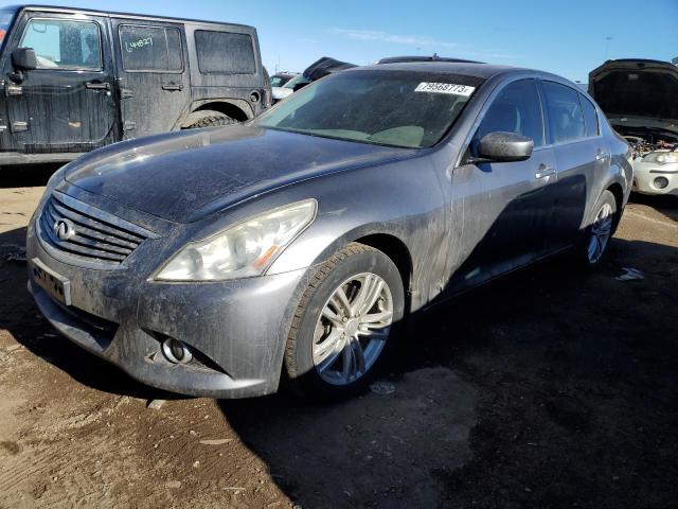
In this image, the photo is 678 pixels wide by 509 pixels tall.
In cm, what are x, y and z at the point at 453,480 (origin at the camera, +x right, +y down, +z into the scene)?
(46, 91, 239)

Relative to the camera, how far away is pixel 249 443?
8.29 ft

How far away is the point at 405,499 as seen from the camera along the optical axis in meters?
2.27

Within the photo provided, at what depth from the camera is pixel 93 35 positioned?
676 centimetres

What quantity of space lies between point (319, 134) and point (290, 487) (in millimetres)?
2045

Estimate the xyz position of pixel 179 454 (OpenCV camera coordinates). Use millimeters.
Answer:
(-650, 814, 2422)

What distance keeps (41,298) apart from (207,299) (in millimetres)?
1091

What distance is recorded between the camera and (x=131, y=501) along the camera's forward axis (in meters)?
2.15

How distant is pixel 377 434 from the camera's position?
8.70ft

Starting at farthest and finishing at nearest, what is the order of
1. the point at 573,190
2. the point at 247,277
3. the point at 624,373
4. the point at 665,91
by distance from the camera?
the point at 665,91 → the point at 573,190 → the point at 624,373 → the point at 247,277

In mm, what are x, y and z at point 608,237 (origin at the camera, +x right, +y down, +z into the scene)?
(2475, -160, 5453)

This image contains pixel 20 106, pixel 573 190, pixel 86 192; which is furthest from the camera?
pixel 20 106

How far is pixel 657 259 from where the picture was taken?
5930 mm

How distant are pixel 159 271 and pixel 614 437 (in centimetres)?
220

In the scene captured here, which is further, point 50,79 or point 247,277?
point 50,79

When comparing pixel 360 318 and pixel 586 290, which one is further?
pixel 586 290

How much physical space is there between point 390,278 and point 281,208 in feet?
2.41

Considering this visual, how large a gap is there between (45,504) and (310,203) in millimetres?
1505

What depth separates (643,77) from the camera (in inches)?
341

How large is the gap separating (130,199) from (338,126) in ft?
4.75

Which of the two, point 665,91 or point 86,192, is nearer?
point 86,192

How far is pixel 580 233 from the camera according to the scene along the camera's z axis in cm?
471

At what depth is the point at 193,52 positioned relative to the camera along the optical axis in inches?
294
